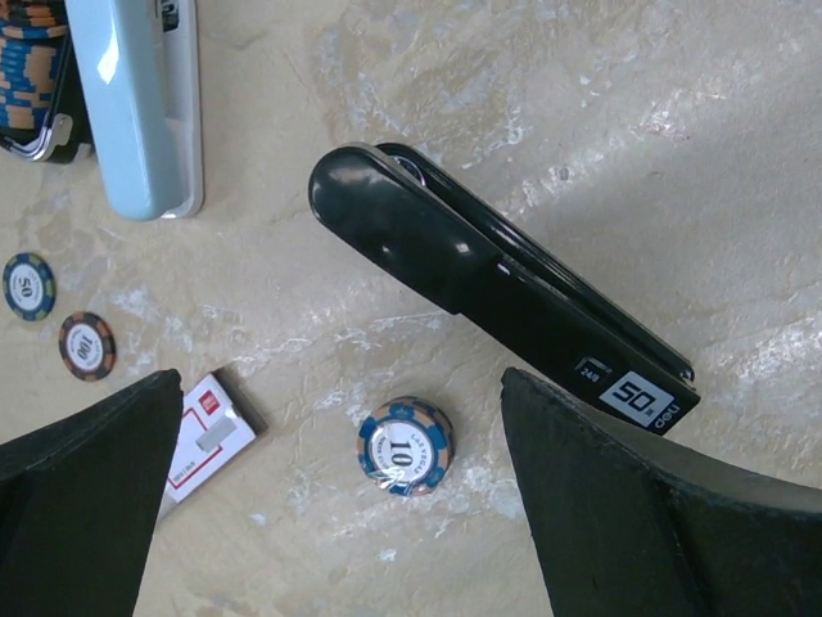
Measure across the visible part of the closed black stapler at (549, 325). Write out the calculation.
Physical size ≈ 12.9 cm
Edge pixels: (326, 154), (676, 422)
Size in pixels = √((676 - 326)² + (422 - 154)²) = 441 px
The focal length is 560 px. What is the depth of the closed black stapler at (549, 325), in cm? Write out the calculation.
Depth = focal length · physical size / size in pixels = 560 · 12.9 / 441 = 16.4 cm
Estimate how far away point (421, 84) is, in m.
0.224
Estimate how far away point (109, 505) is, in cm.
10.4
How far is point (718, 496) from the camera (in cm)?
6.7
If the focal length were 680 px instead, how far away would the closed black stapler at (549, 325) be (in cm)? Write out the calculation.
Depth = focal length · physical size / size in pixels = 680 · 12.9 / 441 = 19.9 cm
